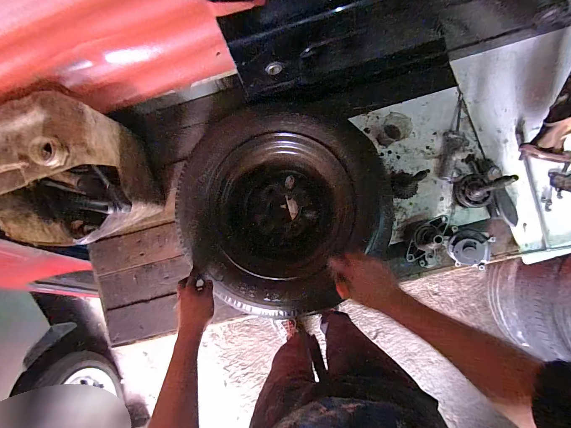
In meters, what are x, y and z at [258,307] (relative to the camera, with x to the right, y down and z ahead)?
(-0.060, 0.209, 0.653)

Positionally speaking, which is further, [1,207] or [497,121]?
[497,121]

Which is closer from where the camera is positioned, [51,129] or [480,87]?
[51,129]

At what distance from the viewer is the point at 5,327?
1.141 metres

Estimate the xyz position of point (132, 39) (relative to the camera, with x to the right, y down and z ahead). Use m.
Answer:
(-0.285, -0.325, 0.548)

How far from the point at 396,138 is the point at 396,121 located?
40mm

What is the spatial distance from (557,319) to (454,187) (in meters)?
0.649

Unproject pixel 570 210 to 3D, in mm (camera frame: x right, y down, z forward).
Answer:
(699, -10, 719)

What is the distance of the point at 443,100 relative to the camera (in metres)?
0.784

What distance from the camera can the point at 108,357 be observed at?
1485 millimetres

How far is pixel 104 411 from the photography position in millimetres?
1230

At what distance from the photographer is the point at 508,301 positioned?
116.3cm

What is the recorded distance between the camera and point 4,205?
64.1 centimetres

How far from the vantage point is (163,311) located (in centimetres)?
83.6

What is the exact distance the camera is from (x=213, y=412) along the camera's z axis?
1.372 metres

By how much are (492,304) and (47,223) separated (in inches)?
62.67

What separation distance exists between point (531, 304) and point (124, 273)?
135.4cm

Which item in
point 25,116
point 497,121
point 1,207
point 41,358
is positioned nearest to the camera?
point 25,116

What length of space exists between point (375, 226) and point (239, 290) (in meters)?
0.329

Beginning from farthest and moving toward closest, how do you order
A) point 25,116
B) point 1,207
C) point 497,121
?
point 497,121
point 1,207
point 25,116

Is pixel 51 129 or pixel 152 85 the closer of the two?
pixel 51 129

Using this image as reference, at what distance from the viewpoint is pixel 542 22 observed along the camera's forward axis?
0.671m

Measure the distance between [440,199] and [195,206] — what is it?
2.007 ft
